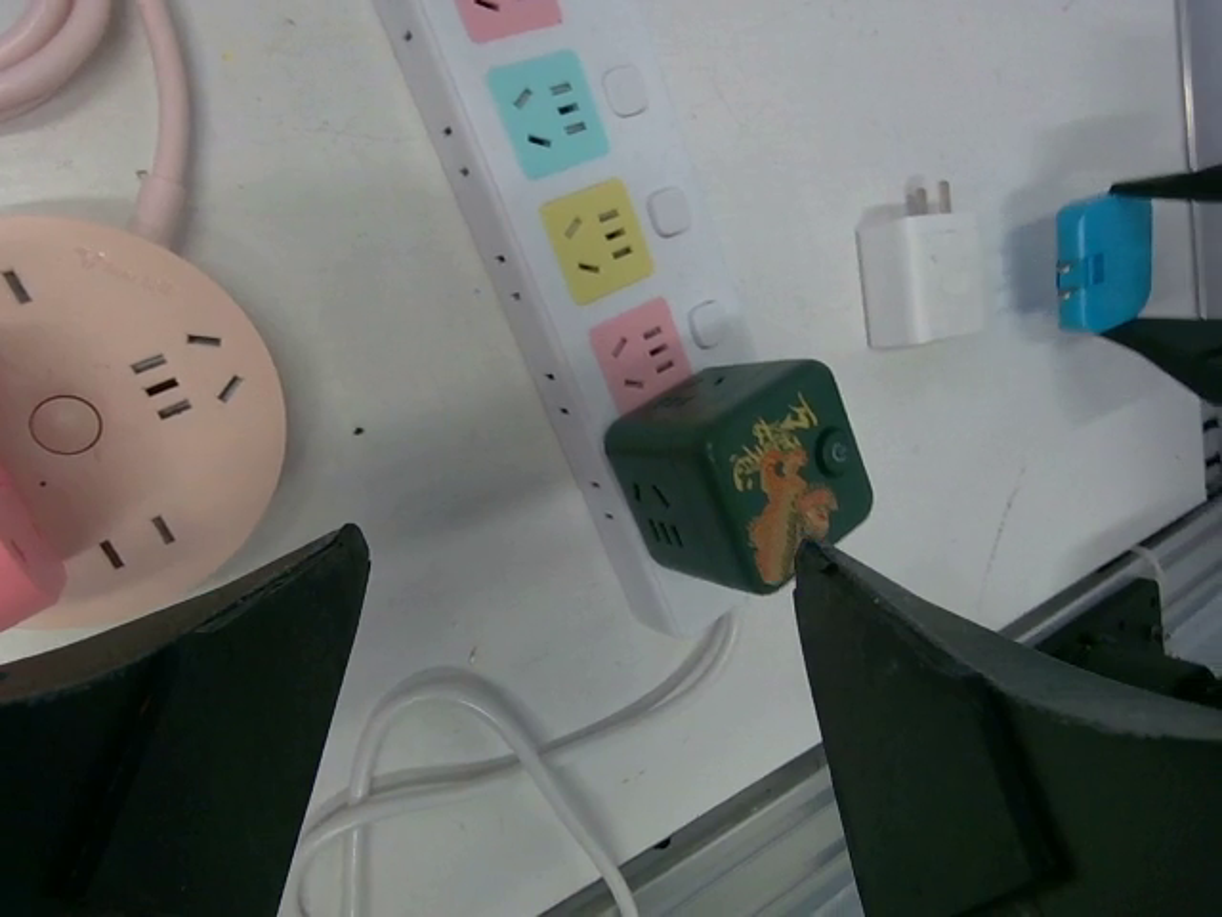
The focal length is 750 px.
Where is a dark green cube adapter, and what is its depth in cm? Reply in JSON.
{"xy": [745, 474], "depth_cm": 20.8}
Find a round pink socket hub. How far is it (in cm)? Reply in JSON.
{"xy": [115, 411], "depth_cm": 18.5}
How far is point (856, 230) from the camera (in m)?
0.35
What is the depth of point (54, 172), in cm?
19.8
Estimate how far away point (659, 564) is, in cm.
25.8
